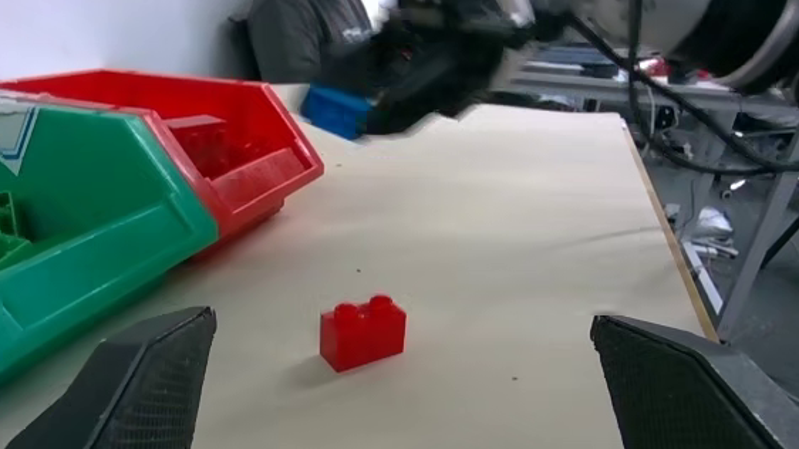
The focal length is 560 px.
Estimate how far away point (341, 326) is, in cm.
21.9
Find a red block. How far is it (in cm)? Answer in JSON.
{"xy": [358, 334], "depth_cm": 22.2}
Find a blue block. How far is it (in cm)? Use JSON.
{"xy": [333, 111], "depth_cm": 27.6}
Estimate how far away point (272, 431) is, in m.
0.194
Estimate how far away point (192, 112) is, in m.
0.390
